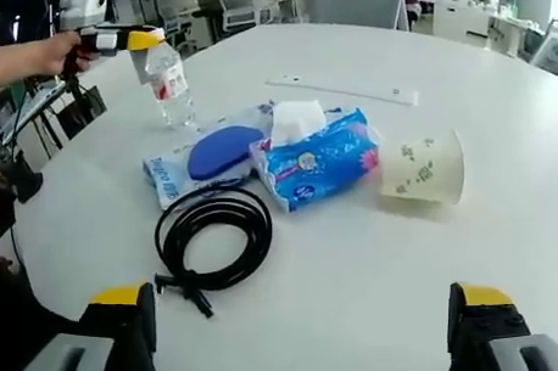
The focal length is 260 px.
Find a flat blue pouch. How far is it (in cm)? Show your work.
Position in the image: (204, 156)
Edges: (188, 169), (258, 129)
Size in pixels = sqrt((258 - 188)^2 + (169 - 129)^2) = 81 px
Actual size: about 11.1 cm
Depth = focal length * actual size / size in pixels = 260 * 11.1 / 81 = 35.6 cm
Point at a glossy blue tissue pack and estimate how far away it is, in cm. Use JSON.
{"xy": [319, 158], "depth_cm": 27.5}
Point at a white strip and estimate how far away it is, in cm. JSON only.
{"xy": [340, 89], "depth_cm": 46.3}
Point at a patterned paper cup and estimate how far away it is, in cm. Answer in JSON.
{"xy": [423, 167], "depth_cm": 22.0}
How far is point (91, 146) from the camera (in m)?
0.453
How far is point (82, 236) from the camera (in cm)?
26.7
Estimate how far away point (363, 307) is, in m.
0.187
